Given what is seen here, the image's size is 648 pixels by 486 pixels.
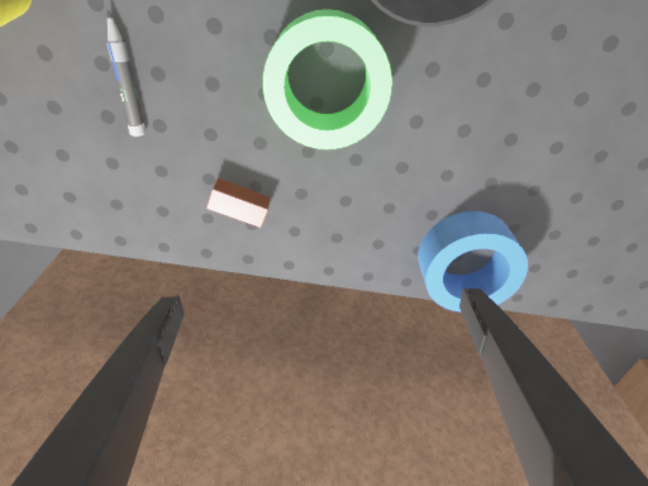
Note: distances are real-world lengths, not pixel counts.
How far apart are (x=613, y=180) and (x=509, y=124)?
0.480 ft

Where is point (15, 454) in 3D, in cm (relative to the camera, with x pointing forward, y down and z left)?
(55.5, 27.7, 40.2)

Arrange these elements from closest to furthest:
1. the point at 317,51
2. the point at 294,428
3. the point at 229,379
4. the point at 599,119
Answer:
the point at 317,51
the point at 599,119
the point at 294,428
the point at 229,379

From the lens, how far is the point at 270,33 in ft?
1.279

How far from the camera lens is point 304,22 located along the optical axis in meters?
0.342

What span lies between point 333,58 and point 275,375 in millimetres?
527

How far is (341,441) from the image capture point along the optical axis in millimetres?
655

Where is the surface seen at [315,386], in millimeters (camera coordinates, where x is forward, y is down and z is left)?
(727, 246, 14)

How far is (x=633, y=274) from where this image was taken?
21.69 inches

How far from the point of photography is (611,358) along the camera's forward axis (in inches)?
63.85

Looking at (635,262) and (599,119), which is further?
(635,262)

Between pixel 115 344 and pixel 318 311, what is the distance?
0.377 metres

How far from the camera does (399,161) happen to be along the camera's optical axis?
46.1 centimetres

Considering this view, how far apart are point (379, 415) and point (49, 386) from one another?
0.512m

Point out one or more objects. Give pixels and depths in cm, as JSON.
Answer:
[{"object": "block", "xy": [238, 203], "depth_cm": 45.7}, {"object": "marker", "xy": [124, 79], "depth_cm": 39.8}]

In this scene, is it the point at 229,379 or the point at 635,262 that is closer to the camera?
the point at 635,262

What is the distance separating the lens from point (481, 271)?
1.777 feet

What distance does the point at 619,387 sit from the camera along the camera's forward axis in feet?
5.532
